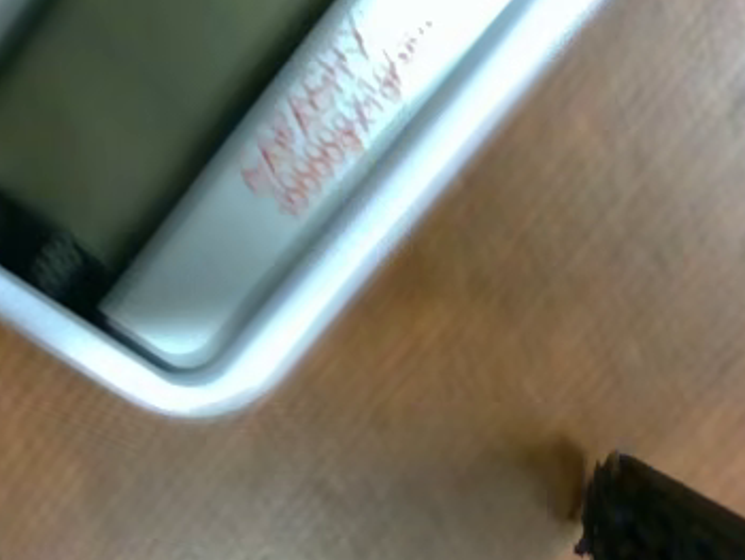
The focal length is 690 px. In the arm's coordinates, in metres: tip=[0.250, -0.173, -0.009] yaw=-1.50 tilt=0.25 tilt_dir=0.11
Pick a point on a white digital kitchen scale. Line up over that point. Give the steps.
White digital kitchen scale: pixel (130, 79)
Where the gripper would land: (269, 476)
Error right in the image ≈ -0.013 m
Error up in the image ≈ 0.054 m
Image right, in the arm's axes = (cos(yaw), sin(yaw)) = (cos(-1.50), sin(-1.50)) = (0.071, -0.997)
Image up, in the arm's axes = (-sin(yaw), cos(yaw)) = (0.997, 0.071)
Move = error right * image right + error up * image up = -0.013 * (0.071, -0.997) + 0.054 * (0.997, 0.071) = (0.053, 0.017) m
New position = tip + move = (0.250, -0.173) + (0.053, 0.017) = (0.303, -0.156) m
Distance to move = sqrt(0.053^2 + 0.017^2) = 0.056 m
Lined up already (within 0.02 m)? 0.056 >= 0.02, so no
